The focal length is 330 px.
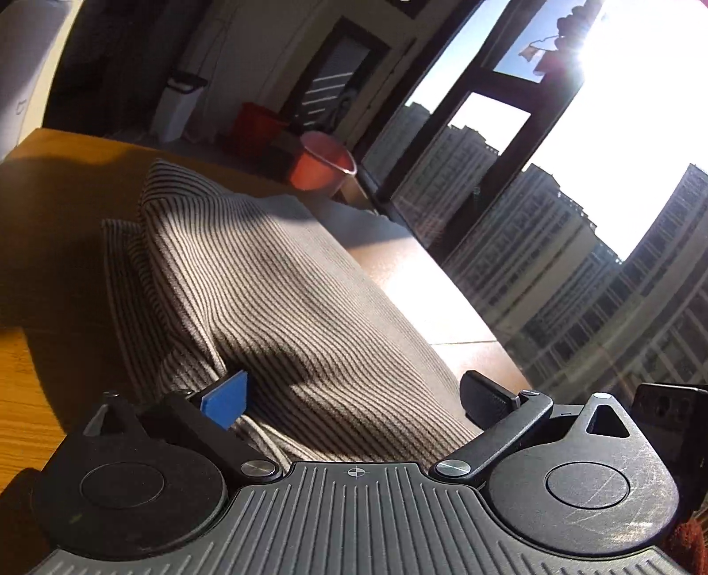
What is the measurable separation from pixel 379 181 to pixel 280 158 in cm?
69.1

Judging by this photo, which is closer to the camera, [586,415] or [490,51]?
[586,415]

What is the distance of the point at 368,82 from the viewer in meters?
2.080

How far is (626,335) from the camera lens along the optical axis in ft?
2.781

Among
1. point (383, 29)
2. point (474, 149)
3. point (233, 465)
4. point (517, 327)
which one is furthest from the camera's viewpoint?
point (383, 29)

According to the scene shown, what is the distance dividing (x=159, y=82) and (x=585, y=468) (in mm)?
2320

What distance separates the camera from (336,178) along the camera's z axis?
1848mm

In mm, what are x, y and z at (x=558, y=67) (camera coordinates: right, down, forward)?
(896, -1003, 1010)

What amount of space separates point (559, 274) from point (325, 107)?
76.14 inches

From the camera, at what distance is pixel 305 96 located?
2051 mm

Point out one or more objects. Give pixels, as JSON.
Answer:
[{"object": "folded garment", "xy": [265, 287]}, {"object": "wooden table", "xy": [44, 199]}]

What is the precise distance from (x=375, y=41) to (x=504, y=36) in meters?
0.964

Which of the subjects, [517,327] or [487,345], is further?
[517,327]

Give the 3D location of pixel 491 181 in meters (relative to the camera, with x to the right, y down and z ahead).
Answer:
(0.568, -0.472, 1.267)

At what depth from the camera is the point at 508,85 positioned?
1.288 meters

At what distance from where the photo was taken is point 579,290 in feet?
3.274

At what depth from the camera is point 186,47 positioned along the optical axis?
1.477 meters

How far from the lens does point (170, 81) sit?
49.82 inches
